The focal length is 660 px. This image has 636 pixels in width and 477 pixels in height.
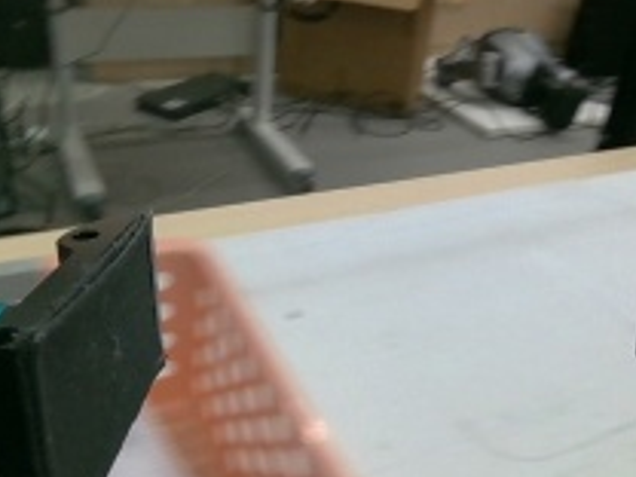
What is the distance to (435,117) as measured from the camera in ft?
8.096

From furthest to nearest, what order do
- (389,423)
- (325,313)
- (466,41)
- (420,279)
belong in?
(466,41) → (420,279) → (325,313) → (389,423)

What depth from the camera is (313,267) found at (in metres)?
0.426

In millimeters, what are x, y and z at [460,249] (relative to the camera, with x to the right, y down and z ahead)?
(99, 7, 462)

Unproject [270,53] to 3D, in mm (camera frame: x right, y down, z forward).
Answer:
(-142, -557, 1981)

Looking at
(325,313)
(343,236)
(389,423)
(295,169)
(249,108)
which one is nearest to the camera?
(389,423)

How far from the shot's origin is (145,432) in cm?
29.5

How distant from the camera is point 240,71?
8.153ft

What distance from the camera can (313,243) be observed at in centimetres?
45.3

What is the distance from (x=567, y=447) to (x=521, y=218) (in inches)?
9.15

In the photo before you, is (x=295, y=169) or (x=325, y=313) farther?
(x=295, y=169)

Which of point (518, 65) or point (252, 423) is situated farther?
point (518, 65)

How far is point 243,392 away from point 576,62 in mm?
3155

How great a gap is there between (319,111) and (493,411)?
215.2 cm

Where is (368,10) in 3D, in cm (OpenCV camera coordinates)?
(17.6, -79.3, 227.8)

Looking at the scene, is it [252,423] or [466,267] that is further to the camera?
[466,267]

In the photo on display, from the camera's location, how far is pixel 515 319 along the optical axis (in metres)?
0.397

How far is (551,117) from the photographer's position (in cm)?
243.5

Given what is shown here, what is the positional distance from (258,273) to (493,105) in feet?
7.655

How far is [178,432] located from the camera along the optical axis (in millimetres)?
296

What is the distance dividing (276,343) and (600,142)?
1.388 metres

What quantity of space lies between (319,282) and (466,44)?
2539mm

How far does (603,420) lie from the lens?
32.9 centimetres
